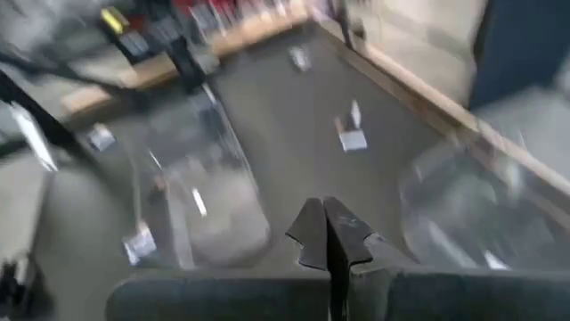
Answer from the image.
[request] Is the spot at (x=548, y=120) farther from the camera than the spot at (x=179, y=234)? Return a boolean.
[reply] True
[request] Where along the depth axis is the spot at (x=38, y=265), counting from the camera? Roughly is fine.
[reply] 480 millimeters.
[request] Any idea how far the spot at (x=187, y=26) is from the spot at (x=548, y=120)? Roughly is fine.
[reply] 1727 millimeters.
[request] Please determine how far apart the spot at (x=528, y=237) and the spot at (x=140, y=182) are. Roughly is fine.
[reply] 621 millimeters.
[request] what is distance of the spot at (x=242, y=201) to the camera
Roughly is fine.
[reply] 480 millimeters.
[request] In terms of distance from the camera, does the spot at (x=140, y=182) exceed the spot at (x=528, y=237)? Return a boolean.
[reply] True
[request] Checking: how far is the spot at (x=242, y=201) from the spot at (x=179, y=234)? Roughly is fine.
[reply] 113 millimeters.
